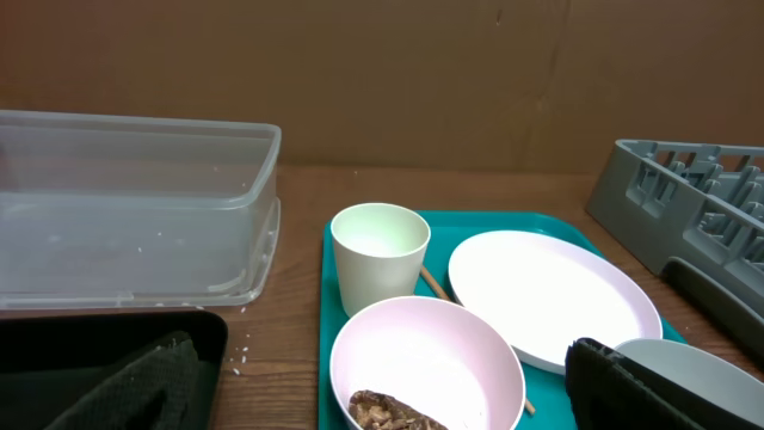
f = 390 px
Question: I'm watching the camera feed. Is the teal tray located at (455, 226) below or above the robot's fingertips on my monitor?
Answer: Above.

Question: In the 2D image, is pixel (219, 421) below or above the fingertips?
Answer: Below.

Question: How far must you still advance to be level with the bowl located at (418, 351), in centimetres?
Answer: 14.4 centimetres.

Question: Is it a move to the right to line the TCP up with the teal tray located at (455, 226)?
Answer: Yes.

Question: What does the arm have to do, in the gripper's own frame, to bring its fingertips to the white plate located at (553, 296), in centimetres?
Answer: Right: 16.4 centimetres, down: 16.2 centimetres and forward: 23.1 centimetres.

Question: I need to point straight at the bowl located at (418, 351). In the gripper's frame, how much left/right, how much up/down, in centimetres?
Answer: Right: 2.6 centimetres and down: 14.5 centimetres.

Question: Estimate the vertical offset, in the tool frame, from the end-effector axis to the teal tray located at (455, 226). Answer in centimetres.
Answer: Down: 14.8 centimetres.

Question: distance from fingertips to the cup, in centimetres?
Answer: 24.0 centimetres.

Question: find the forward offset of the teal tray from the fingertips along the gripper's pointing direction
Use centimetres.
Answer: 35.1 centimetres.

